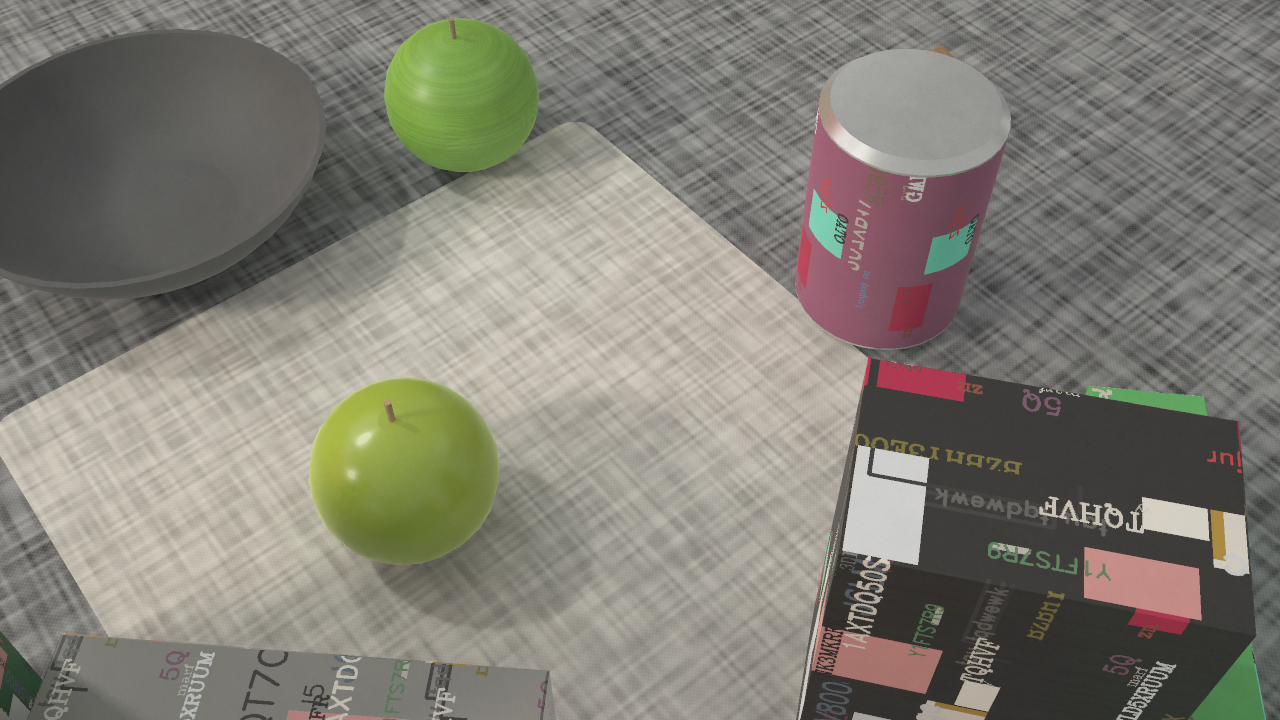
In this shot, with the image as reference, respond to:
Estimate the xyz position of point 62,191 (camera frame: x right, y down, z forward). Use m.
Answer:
(-0.277, -0.081, 0.608)

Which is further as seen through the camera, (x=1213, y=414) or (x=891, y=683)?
(x=1213, y=414)

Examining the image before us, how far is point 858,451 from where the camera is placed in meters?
0.334

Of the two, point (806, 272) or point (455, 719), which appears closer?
point (455, 719)

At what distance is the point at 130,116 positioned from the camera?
630mm

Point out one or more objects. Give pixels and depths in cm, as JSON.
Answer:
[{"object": "can", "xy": [897, 195], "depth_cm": 47.8}]

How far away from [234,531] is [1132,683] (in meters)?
0.333

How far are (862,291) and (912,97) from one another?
0.268 feet

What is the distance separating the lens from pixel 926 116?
0.484 meters

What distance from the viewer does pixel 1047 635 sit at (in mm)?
323

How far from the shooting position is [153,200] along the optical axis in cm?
60.9

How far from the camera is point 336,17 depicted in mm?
707

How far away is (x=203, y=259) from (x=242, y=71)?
5.53 inches

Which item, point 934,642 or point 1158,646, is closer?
point 1158,646

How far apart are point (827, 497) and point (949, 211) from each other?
12.2cm

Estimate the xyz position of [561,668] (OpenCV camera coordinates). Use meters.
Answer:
(-0.029, 0.112, 0.461)

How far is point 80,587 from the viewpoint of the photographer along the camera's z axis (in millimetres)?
482

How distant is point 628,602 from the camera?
477mm
